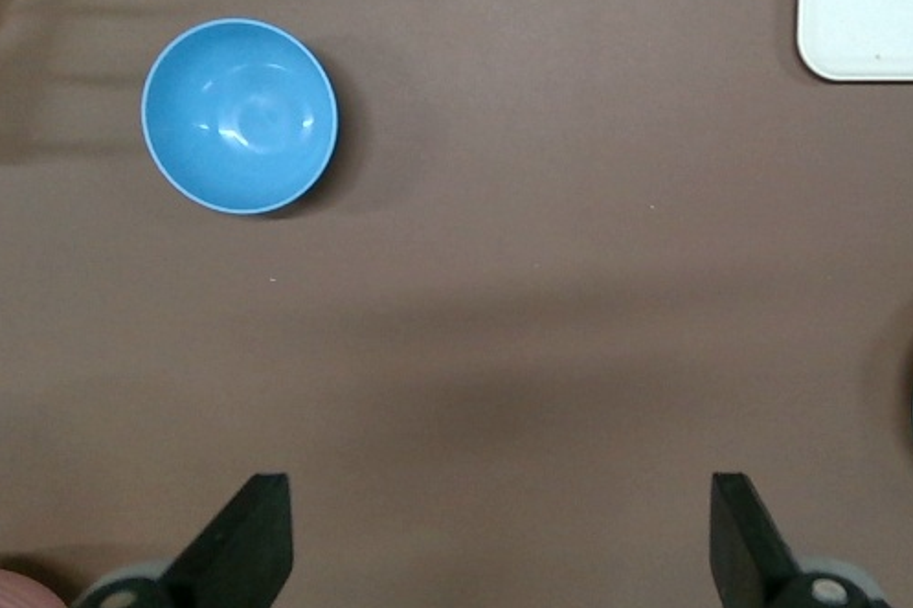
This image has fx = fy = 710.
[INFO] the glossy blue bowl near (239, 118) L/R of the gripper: left
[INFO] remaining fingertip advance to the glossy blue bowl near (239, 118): 37 cm
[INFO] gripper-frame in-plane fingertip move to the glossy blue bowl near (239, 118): left: 22 cm; up: 10 cm
